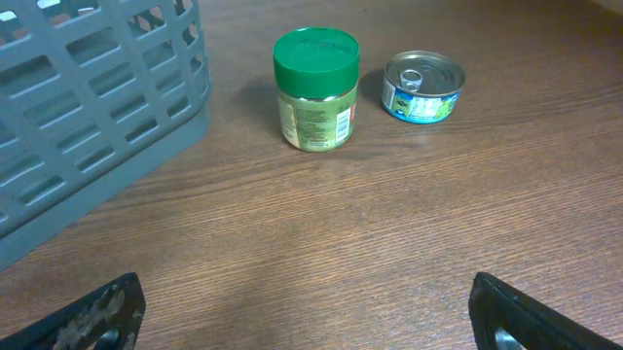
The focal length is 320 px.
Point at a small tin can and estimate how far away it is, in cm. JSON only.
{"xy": [424, 78], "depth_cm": 29.7}
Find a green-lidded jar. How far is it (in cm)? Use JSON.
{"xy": [316, 52], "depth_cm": 23.6}
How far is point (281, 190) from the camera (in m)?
0.260
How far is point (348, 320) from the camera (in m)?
0.196
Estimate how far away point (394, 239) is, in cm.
22.9
